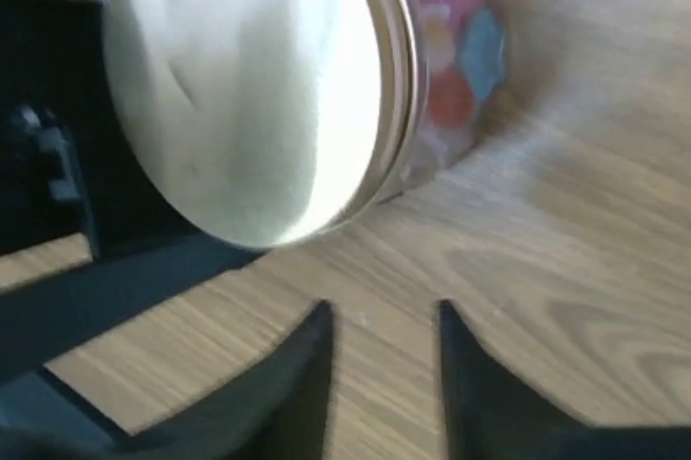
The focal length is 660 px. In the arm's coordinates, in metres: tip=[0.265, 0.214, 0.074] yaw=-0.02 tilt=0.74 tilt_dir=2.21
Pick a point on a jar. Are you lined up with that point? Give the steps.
Jar: pixel (449, 46)
Where the gripper would land if lowered straight down: (494, 233)
Error right in the image ≈ 0.002 m
Error up in the image ≈ 0.057 m
Image right, in the arm's axes = (cos(yaw), sin(yaw)) = (cos(-0.02), sin(-0.02)) = (1.000, -0.020)
Image up, in the arm's axes = (-sin(yaw), cos(yaw)) = (0.020, 1.000)
Move = error right · image right + error up · image up = 0.002 · (1.000, -0.020) + 0.057 · (0.020, 1.000) = (0.003, 0.057) m
New position = tip + move = (0.265, 0.214) + (0.003, 0.057) = (0.268, 0.271) m
Distance to move = √(0.003² + 0.057²) = 0.057 m
Lined up (within 0.02 m)? 0.057 ≥ 0.02, so no
